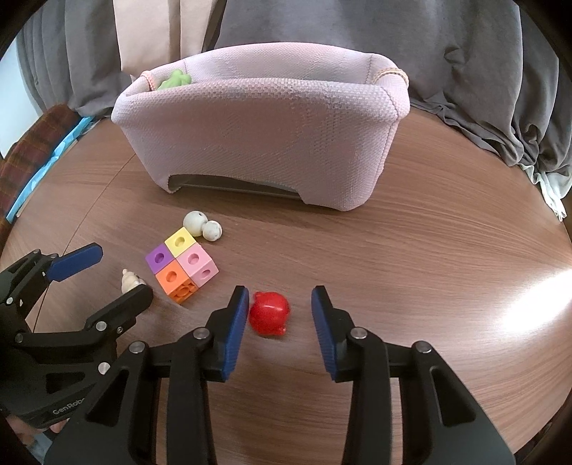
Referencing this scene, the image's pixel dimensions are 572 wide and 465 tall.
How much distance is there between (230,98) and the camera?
0.323ft

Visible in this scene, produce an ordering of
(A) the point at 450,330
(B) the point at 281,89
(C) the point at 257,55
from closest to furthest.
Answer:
(B) the point at 281,89 < (A) the point at 450,330 < (C) the point at 257,55

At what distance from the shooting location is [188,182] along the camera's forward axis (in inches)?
7.47

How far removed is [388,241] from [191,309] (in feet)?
0.52

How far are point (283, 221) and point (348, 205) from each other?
0.05 meters

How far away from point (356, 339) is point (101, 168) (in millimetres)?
387

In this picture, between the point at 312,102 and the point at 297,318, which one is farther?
the point at 297,318

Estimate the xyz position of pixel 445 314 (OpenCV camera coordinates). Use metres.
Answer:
(0.126, 0.063, 0.123)

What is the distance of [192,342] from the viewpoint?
6.7 centimetres

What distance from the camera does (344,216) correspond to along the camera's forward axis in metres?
0.18

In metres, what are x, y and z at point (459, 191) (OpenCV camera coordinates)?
(0.219, -0.050, 0.199)

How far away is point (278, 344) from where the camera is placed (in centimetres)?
12.3

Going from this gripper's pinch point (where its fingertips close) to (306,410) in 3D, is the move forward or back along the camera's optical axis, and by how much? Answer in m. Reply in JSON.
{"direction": "back", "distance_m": 0.032}

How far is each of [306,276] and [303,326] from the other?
0.04 metres

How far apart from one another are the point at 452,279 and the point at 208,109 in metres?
0.22

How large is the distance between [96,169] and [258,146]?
1.033 ft

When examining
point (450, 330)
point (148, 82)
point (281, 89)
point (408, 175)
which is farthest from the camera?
point (408, 175)

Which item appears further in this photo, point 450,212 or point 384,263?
point 450,212

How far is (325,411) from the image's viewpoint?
0.10 metres

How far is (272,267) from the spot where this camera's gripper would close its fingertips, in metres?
0.03

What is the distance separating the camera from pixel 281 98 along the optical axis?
9.4 cm

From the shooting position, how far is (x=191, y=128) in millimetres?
123

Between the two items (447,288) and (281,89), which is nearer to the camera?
(281,89)

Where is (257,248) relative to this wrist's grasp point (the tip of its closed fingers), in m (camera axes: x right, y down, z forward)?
(-0.018, -0.025, 0.034)

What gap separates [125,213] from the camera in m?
0.19

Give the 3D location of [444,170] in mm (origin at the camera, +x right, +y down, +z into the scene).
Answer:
(215, -81, 221)

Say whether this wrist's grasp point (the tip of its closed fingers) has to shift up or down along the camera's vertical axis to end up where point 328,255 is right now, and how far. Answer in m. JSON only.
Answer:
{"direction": "up", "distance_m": 0.020}
